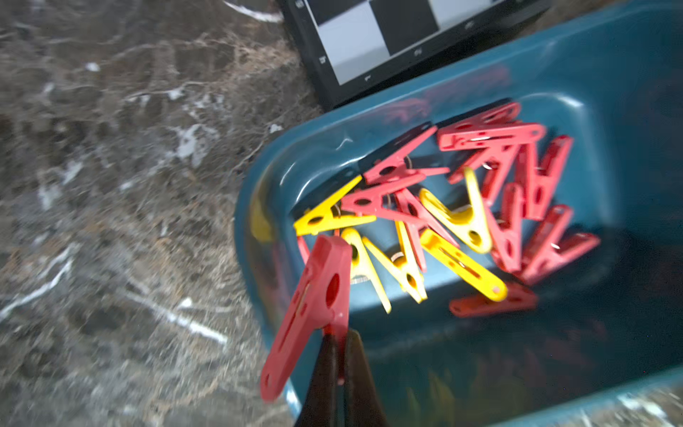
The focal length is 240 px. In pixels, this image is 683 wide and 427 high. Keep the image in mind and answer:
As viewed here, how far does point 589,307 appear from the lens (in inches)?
6.13

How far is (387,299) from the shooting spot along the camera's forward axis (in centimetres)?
16.2

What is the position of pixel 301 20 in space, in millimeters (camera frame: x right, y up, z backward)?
(-19, 101, -138)

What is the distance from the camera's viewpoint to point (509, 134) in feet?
0.50

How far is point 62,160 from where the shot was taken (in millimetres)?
177

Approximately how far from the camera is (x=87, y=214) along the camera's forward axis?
180 millimetres

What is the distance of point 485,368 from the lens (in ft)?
0.47

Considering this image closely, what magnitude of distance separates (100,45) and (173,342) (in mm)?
211

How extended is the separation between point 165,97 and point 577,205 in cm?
30.4

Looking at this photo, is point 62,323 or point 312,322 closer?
point 312,322

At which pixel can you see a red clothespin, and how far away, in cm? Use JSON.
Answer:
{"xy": [314, 307], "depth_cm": 7.8}

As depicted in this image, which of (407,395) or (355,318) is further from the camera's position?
(355,318)

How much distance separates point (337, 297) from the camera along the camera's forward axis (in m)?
0.08

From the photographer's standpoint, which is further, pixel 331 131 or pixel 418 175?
pixel 418 175

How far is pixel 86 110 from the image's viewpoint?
17.3cm

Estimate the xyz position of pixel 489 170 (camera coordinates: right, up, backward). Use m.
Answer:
(0.108, 0.024, -0.167)

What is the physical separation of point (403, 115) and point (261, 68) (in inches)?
4.17

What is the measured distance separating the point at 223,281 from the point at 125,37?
0.580 feet
